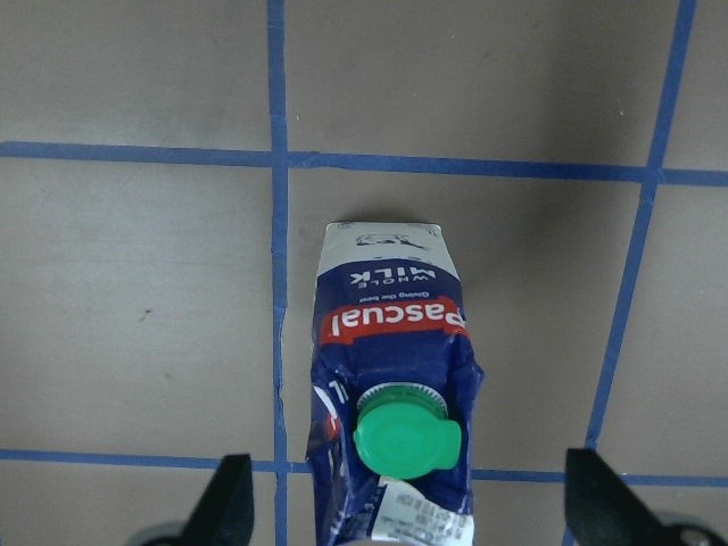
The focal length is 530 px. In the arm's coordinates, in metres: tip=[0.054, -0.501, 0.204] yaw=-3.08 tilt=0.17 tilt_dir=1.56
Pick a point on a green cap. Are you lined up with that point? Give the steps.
Green cap: at (406, 441)
Where the gripper would land: (402, 433)
Offset right in the image ≈ 0.001 m
Offset up in the image ≈ -0.003 m
Image right, in the arm's axes = (cos(yaw), sin(yaw)) = (cos(-3.08), sin(-3.08)) = (-0.998, -0.062)
Image up, in the arm's axes = (-sin(yaw), cos(yaw)) = (0.062, -0.998)
Move = offset right × image right + offset up × image up = 0.001 × (-0.998, -0.062) + (-0.003) × (0.062, -0.998) = (-0.001, 0.003) m
New position = tip + move = (0.054, -0.501) + (-0.001, 0.003) = (0.053, -0.498) m
Length of the move = √((-0.001)² + 0.003²) = 0.003 m
Lined up (within 0.02 m)? 0.003 < 0.02, so yes
